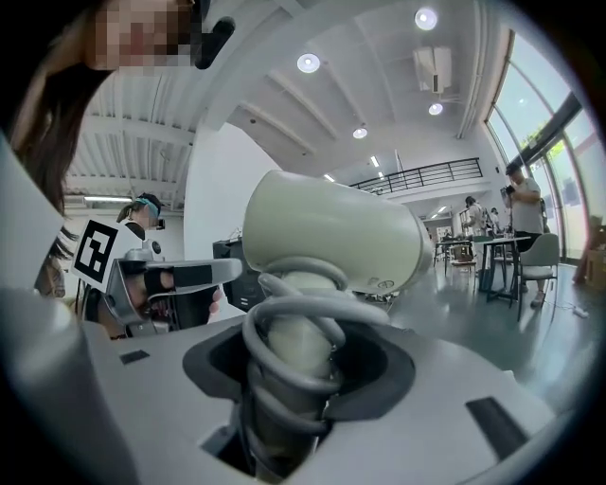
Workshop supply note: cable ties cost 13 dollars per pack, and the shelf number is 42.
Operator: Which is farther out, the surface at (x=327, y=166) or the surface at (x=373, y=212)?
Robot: The surface at (x=327, y=166).
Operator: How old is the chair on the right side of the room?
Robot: I can't tell the chair's age from the photo.
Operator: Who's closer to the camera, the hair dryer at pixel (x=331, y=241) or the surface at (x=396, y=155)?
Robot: The hair dryer at pixel (x=331, y=241).
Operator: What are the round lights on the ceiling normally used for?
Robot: They are normally used to light up the room.
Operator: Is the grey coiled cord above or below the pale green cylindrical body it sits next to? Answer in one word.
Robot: Below
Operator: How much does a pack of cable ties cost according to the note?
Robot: A pack of cable ties costs 13 dollars.
